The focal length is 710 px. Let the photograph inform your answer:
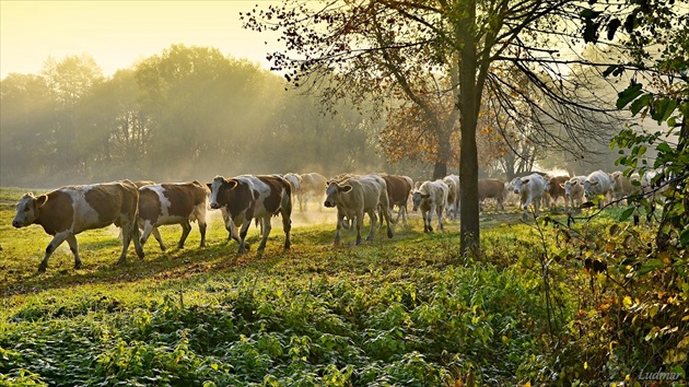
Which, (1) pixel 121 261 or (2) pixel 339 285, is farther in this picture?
(1) pixel 121 261

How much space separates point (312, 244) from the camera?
79.4 ft

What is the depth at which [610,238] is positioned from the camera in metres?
6.74

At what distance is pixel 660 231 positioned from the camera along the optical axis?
21.0 feet

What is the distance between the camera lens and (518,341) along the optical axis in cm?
933

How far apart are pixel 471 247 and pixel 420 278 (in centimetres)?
248

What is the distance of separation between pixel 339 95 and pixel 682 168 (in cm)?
1378

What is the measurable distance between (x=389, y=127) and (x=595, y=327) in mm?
21740

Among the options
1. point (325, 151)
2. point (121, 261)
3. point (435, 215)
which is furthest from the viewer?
point (325, 151)

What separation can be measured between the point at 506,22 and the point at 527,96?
259cm

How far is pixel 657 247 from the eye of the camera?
6500 millimetres

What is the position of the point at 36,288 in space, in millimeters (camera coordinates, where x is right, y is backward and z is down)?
(-6728, -15445, 2067)

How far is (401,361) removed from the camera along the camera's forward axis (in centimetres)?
779

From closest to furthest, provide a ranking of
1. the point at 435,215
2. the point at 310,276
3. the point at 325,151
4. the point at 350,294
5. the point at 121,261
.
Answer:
the point at 350,294 → the point at 310,276 → the point at 121,261 → the point at 435,215 → the point at 325,151

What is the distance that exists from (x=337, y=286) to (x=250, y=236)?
15342 millimetres

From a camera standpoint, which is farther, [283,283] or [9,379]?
[283,283]

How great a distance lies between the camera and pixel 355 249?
20.6 metres

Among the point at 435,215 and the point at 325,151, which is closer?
the point at 435,215

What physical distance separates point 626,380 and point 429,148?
52.4ft

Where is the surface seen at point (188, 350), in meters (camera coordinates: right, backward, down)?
(-1.70, -7.70, 1.71)

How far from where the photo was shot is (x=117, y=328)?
8.83 meters

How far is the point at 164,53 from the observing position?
237 feet

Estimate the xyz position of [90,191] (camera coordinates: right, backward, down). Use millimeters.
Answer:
(-7106, -19750, -46)
